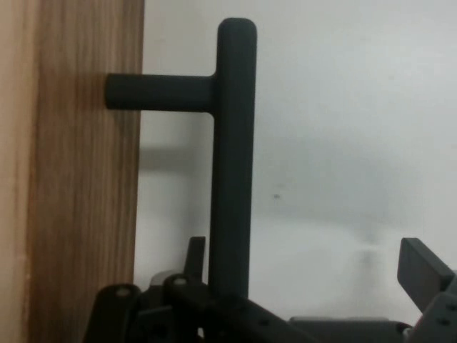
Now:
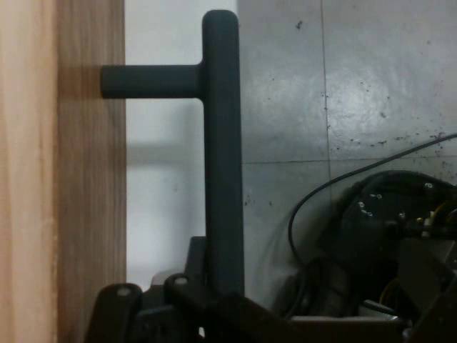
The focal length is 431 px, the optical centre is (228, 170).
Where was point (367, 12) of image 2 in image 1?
out of view
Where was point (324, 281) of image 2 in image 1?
out of view
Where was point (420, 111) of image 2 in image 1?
out of view
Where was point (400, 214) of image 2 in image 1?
out of view
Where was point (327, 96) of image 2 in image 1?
out of view
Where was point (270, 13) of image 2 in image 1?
out of view
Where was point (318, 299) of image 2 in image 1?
out of view
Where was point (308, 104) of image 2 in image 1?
out of view
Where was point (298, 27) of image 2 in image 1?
out of view
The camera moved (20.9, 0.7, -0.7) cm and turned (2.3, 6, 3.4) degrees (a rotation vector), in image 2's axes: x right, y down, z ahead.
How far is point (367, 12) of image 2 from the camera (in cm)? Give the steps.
Same point in image 1: out of view, so can't triangulate
Estimated depth: about 80.3 cm
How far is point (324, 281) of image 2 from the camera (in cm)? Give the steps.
Same point in image 1: out of view, so can't triangulate
Estimated depth: about 63.4 cm
